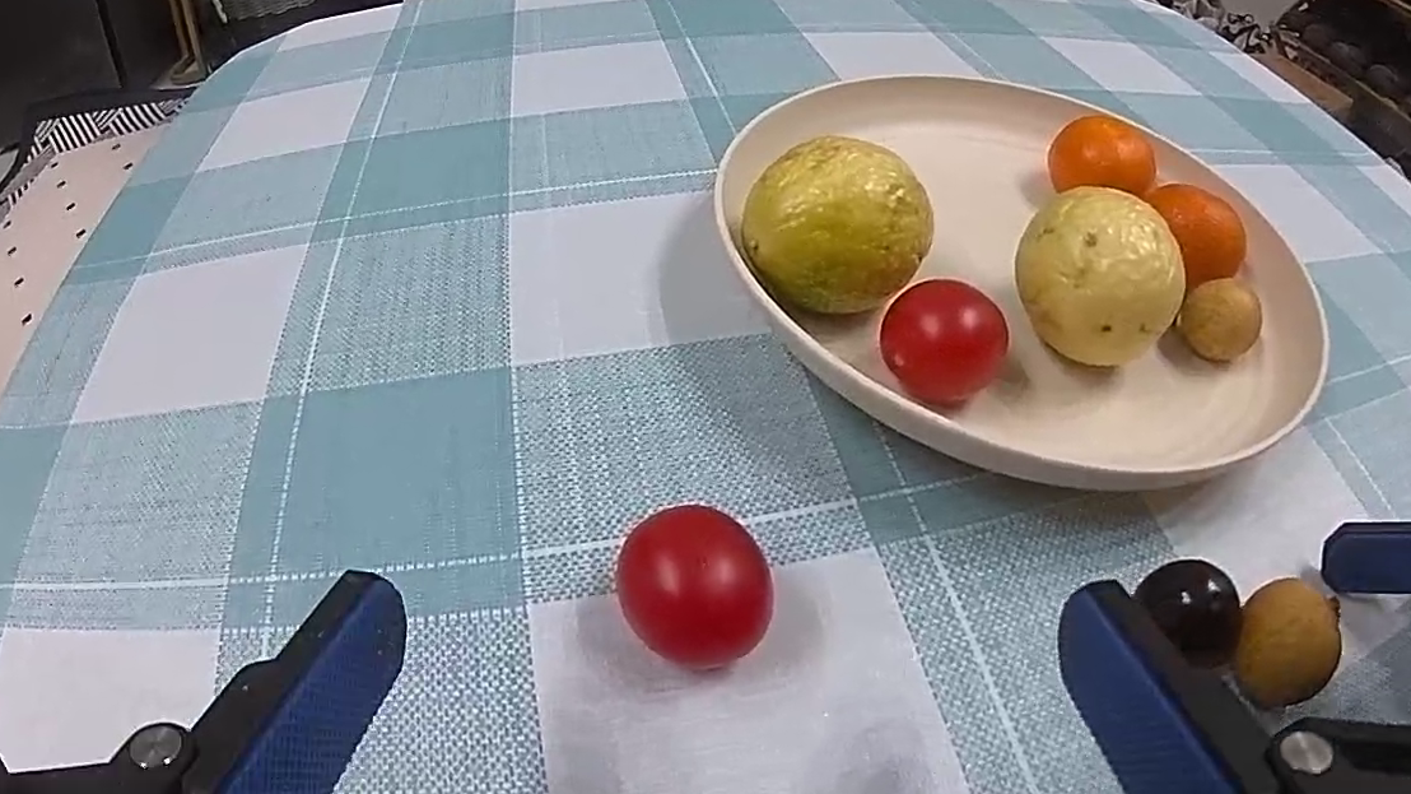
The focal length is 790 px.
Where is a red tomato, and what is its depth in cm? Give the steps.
Location: (689, 569)
Edge pixels: (658, 514), (731, 661)
Span in the image = sqrt((731 - 658)^2 + (661 - 514)^2) = 164 px
True span: about 3.6 cm
Depth = focal length * true span / span in the image = 790 * 3.6 / 164 = 17.3 cm
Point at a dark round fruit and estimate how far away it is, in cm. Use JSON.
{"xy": [1192, 598], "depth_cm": 15.0}
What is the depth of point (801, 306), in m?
0.25
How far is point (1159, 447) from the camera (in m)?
0.22
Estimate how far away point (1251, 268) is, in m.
0.27
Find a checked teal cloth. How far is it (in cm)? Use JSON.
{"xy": [414, 310], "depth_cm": 26.5}
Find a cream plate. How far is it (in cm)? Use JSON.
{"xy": [1170, 419], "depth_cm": 22.8}
